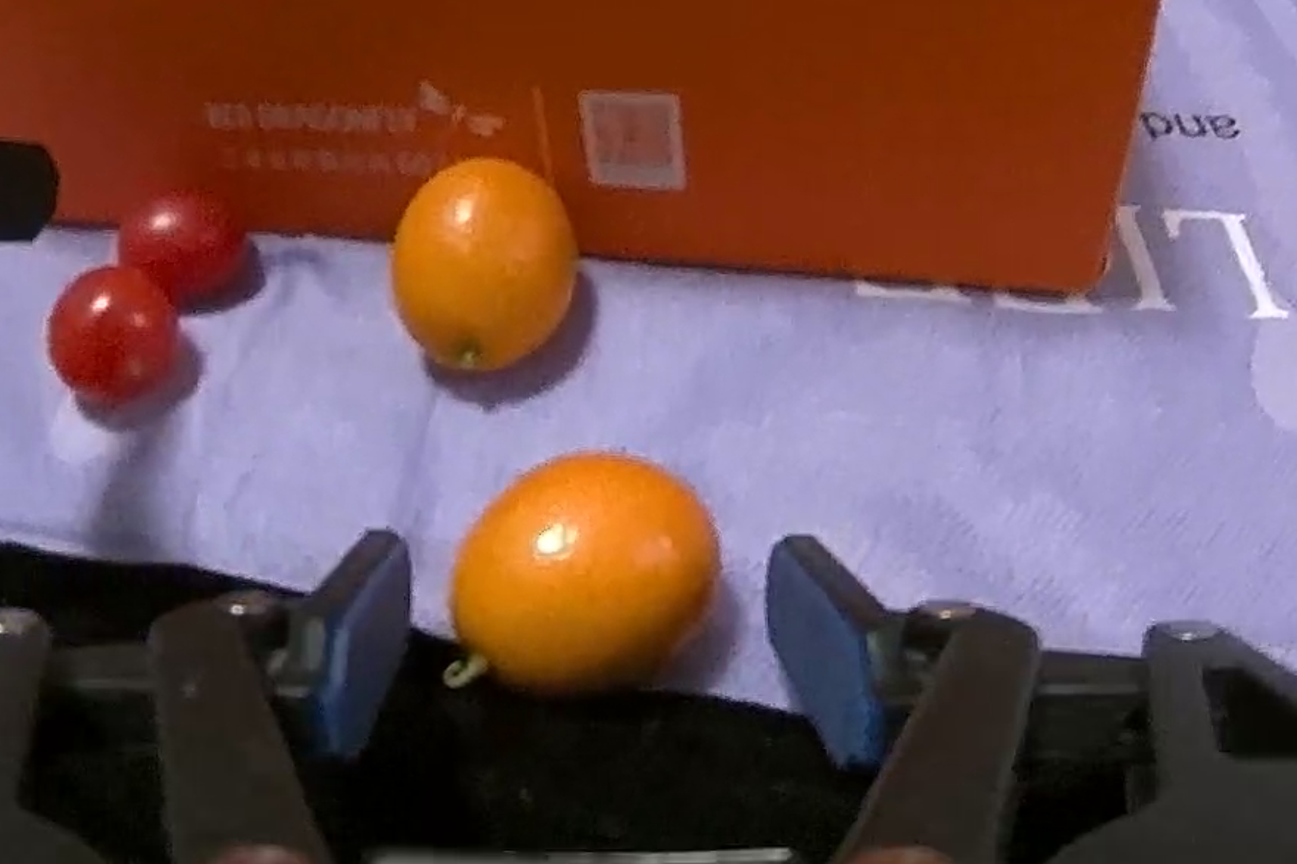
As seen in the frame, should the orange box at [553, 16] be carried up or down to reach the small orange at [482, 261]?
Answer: down
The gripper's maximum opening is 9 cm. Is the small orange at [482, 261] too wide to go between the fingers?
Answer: no
